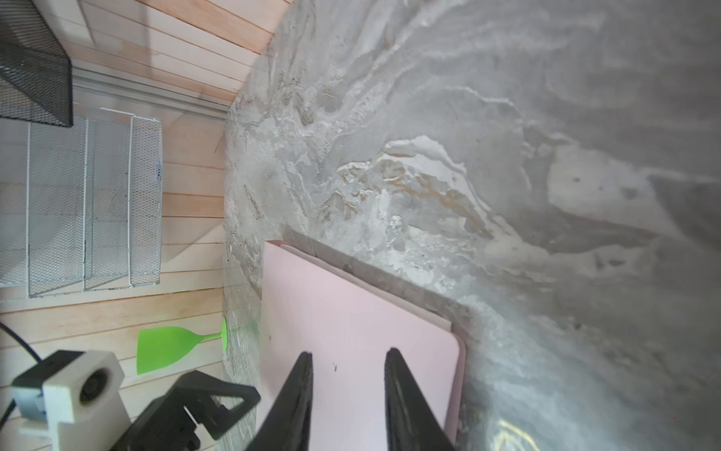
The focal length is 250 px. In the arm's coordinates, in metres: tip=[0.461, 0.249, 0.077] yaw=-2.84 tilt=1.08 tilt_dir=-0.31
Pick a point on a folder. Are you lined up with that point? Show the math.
Folder: at (351, 312)
Spot straight below the gripper: (424, 336)
Error right in the picture ≈ -0.056 m
Error up in the picture ≈ 0.000 m
Picture right, in the arm's axes = (cos(yaw), sin(yaw)) = (cos(-2.84), sin(-2.84)) = (-0.955, -0.297)
Picture up, in the arm's axes = (-sin(yaw), cos(yaw)) = (0.297, -0.955)
Move = error right × picture right + error up × picture up = -0.056 × (-0.955, -0.297) + 0.000 × (0.297, -0.955) = (0.053, 0.017) m
Goal = tip + move = (0.461, 0.249) + (0.053, 0.017) = (0.514, 0.266) m
Distance to move = √(0.053² + 0.017²) = 0.056 m
Lined up (within 0.02 m)? 0.056 ≥ 0.02, so no
